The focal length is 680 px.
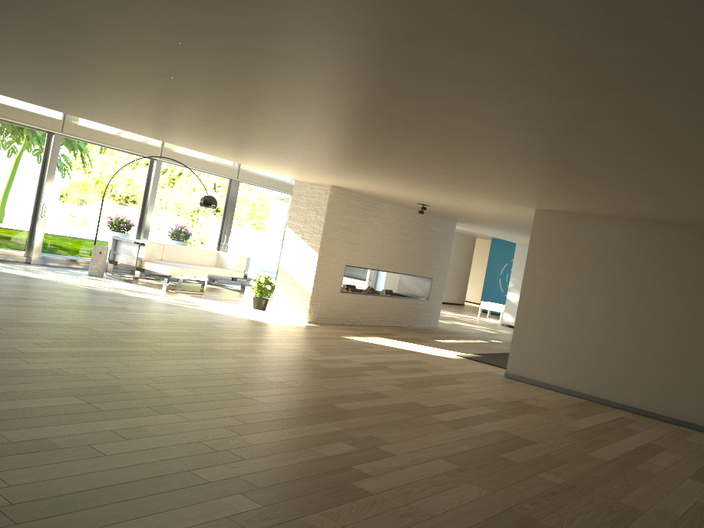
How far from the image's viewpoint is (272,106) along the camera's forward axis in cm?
445

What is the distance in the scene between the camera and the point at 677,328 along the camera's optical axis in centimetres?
681

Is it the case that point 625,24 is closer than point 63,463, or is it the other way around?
point 625,24

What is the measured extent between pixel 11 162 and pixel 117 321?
4.83m

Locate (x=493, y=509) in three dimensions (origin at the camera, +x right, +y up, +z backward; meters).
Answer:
(0.68, -1.19, -3.34)

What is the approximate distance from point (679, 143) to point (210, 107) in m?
3.10

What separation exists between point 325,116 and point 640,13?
268cm

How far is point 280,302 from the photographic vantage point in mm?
9797

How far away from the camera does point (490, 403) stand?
19.9 ft

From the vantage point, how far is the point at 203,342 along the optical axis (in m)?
6.44

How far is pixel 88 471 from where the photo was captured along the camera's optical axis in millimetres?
2865

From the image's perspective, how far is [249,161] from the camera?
825 centimetres

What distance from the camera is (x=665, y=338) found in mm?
6867

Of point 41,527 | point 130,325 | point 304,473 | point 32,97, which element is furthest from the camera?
point 130,325

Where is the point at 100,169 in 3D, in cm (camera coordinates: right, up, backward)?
(-417, 157, -1119)

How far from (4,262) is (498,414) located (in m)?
7.89

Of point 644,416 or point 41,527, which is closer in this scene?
point 41,527

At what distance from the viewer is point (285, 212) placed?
14.8 metres

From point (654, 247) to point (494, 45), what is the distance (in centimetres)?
521

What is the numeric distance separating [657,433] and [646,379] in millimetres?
962

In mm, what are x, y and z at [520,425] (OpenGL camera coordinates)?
(1319, -1261, -5379)

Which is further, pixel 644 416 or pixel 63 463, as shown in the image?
pixel 644 416

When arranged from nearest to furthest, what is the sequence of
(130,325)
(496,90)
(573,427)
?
(496,90) < (573,427) < (130,325)
